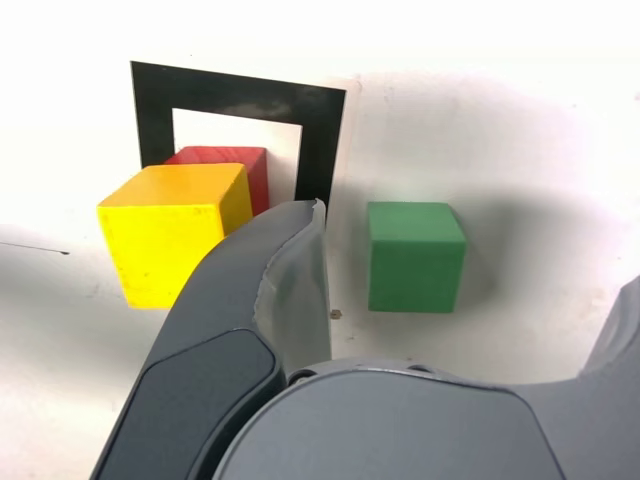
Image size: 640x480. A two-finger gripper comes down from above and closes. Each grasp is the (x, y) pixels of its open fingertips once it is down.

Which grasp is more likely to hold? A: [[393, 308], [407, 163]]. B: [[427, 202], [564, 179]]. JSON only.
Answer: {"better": "A", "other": "finger_hits_object"}

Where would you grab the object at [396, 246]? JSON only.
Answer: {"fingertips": [[332, 274], [489, 202]]}

